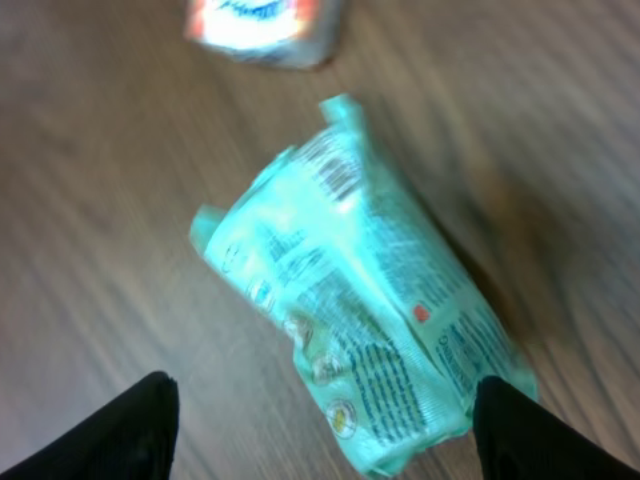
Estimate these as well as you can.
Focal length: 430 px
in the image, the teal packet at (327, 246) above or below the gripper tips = above
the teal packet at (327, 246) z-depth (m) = 0.15
